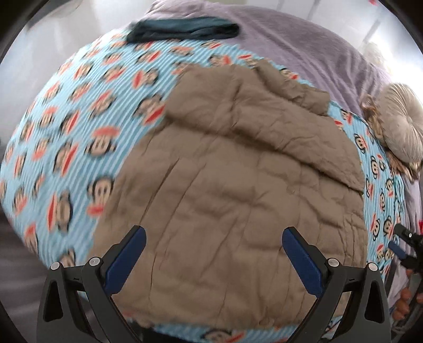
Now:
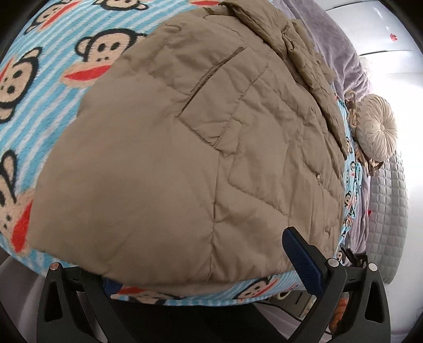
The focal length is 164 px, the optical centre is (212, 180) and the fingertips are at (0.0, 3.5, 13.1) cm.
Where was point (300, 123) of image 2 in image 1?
[242, 209]
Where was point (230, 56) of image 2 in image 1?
[161, 184]
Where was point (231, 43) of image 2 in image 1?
[160, 171]
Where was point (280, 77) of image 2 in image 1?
[212, 175]
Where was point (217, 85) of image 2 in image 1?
[152, 214]
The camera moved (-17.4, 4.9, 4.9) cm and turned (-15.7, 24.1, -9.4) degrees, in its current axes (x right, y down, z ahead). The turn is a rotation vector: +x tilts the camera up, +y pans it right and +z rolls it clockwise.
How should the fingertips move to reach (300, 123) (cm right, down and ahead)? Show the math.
Same point in image 1: (242, 209)
Lens distortion: too large to triangulate
Depth by eye ≈ 18.3 cm
Right of the camera ≈ 11.5 cm
Down from the camera ≈ -7.4 cm
Offset = (right, down, depth) - fingertips = (11.5, -7.4, 18.3) - (0.0, 3.5, 13.1) = (11.5, -10.9, 5.2) cm
Would closing now pinch that exact spot? no
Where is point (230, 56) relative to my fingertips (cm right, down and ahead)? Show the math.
Same point in image 1: (161, 184)
Lens distortion: noticeable, but triangulation still works here
With the camera's turn undone = (161, 184) rotated by (15.7, -24.1, 9.4) degrees = (67, 114)
Parallax in x = 67 - 230 = -163 px
Pixels from centre = 67 - 212 = -145 px
Depth = (focal length · move right - pixels from centre · move ahead) / parallax = (164 · (-17.4) - (-145) · 4.9) / (-163) = (-2853.6 - (-710.5)) / (-163) = -2143.1 / (-163) = 13.1 cm
Right of the camera ≈ 1.8 cm
Down from the camera ≈ -12.6 cm
Offset = (right, down, depth) - fingertips = (1.8, -12.6, 13.1) - (0.0, 3.5, 13.1) = (1.8, -16.1, 0.0) cm
Would closing now pinch that exact spot? no
